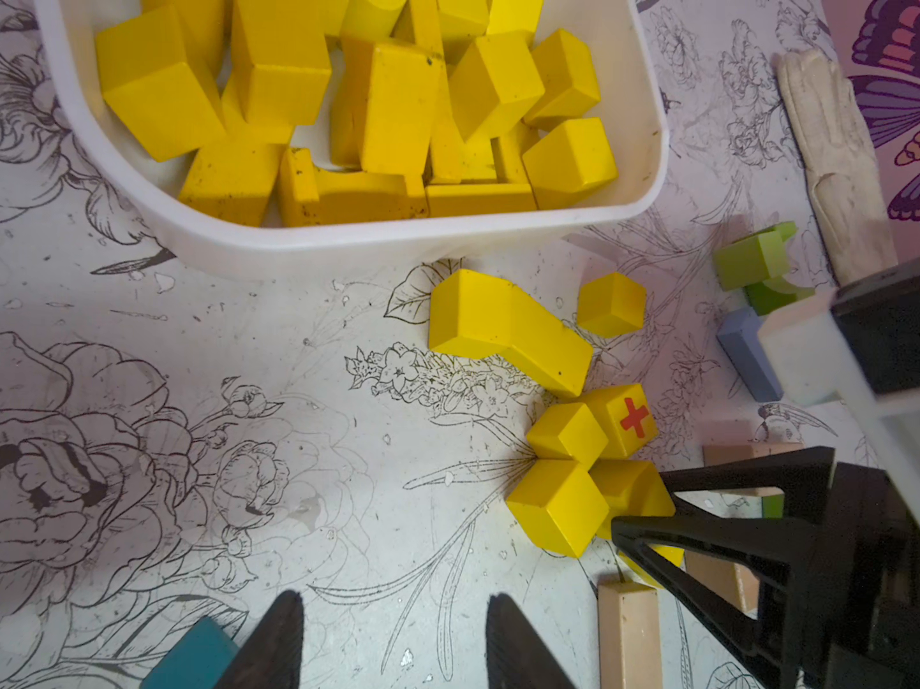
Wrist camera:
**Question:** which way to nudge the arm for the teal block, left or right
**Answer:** left

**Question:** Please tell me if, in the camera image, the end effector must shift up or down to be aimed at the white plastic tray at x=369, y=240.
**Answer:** up

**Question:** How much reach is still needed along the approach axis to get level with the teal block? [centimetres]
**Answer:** 2.8cm

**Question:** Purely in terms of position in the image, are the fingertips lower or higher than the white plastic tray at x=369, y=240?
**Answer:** lower

